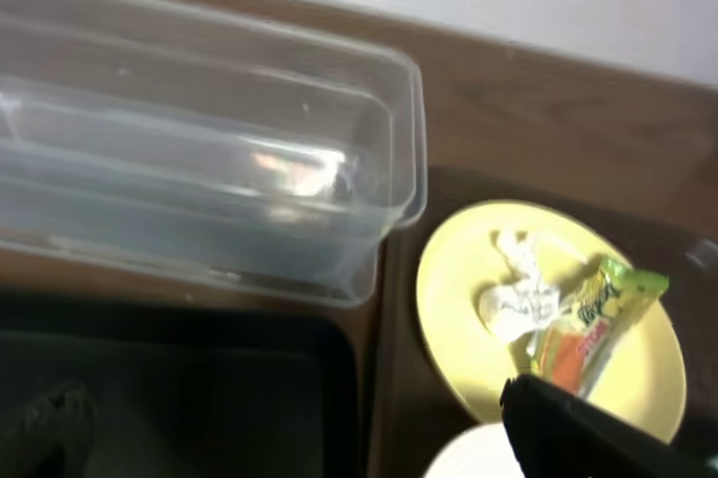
Question: How far across, left or right, is the plate at x=640, y=390 from the jaws? Measure in m. Format: JSON Use signs: + is right.
Answer: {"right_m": 0.229}

Question: Tell me the sideways offset of the black tray at x=221, y=386 relative to the end effector. Measure in m. Format: JSON Positive means right.
Answer: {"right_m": -0.043}

Question: In gripper-forward terms, how far away is the plate at x=640, y=390 from the tips? Measure in m. Format: JSON
Answer: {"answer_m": 0.147}

Question: How far forward until the jaws are level with the black tray at x=221, y=386? Measure in m. Format: JSON
Answer: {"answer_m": 0.123}

